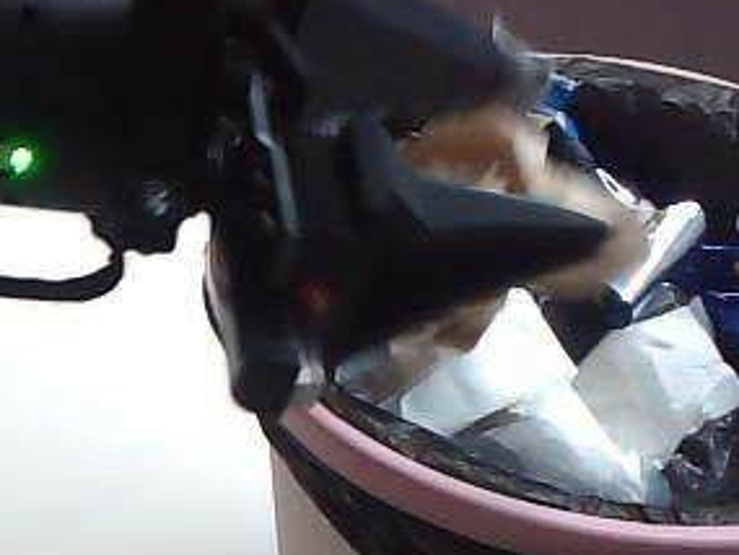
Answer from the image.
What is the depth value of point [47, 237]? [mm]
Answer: 820 millimeters.
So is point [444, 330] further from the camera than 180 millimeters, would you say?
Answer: Yes.
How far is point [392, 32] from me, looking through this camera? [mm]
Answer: 292 millimeters.
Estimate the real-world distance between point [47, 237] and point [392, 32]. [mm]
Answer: 577 millimeters.
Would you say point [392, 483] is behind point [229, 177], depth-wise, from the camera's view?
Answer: Yes.
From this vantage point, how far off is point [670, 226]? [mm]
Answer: 385 millimeters.
